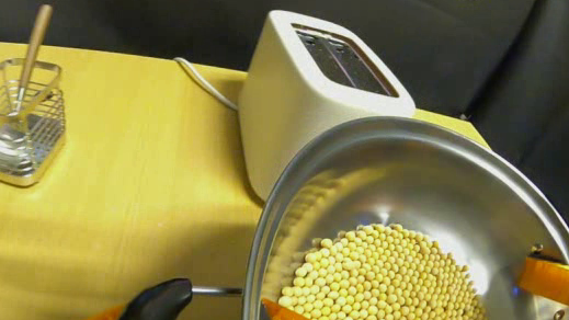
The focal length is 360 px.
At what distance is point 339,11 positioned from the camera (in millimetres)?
661

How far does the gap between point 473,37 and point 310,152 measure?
87.6cm

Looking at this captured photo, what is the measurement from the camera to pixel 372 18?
68.9 centimetres

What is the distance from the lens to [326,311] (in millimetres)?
180

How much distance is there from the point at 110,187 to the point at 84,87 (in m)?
0.207

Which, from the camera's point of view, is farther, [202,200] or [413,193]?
[202,200]

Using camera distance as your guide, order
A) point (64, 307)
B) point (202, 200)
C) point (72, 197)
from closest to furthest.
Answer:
point (64, 307) < point (72, 197) < point (202, 200)

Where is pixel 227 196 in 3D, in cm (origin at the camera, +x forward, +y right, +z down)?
(38.2, -6.1, 4.6)

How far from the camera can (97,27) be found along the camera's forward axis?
55.3 centimetres

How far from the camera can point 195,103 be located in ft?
1.592

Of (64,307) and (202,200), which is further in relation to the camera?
(202,200)

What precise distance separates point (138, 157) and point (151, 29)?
14.32 inches

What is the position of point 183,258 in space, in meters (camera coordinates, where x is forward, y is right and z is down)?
(0.305, -0.089, 0.103)

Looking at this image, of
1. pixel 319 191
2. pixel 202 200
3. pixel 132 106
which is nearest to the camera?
pixel 319 191

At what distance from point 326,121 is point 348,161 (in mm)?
103

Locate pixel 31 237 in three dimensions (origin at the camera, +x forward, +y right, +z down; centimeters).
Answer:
(24.9, -21.9, 8.2)

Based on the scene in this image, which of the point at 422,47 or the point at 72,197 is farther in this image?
the point at 422,47

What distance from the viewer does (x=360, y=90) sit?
0.298 meters

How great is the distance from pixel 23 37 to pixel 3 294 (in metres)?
0.567

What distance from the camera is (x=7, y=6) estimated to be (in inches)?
17.23

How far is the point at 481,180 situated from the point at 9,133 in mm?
392

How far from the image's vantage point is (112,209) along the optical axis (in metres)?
0.311

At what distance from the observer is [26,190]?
280mm
